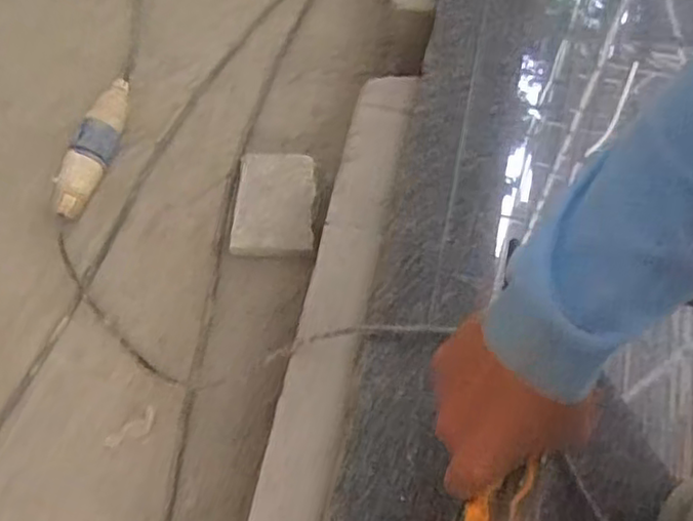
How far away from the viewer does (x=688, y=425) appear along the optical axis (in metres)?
0.549

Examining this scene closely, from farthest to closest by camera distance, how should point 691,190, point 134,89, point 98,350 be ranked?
1. point 134,89
2. point 98,350
3. point 691,190

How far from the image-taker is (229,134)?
896 mm

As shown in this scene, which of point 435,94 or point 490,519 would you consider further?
point 435,94

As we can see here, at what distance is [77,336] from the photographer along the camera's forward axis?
2.589ft

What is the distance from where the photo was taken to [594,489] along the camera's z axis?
20.70 inches

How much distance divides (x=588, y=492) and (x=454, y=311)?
6.85 inches

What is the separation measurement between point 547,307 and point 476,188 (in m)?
0.308

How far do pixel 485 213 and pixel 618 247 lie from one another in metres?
0.303

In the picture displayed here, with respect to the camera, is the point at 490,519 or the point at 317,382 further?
the point at 317,382

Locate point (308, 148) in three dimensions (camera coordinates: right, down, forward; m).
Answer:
(-0.050, -0.145, 0.894)

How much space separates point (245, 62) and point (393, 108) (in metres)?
0.325

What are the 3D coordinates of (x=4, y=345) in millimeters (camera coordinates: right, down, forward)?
(-390, 97, 788)

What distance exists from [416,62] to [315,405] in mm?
512

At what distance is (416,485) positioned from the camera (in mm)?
533

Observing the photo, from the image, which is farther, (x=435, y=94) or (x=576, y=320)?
(x=435, y=94)

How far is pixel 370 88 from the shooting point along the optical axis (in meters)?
0.744

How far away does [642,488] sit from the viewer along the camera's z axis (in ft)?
1.731

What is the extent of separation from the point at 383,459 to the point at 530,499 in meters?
0.145

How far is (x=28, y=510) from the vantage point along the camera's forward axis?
0.702 m

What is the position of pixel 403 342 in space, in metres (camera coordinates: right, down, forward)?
(0.047, 0.068, 0.576)

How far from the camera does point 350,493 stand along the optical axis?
0.535 m

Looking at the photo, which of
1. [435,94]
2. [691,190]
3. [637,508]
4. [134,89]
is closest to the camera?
[691,190]
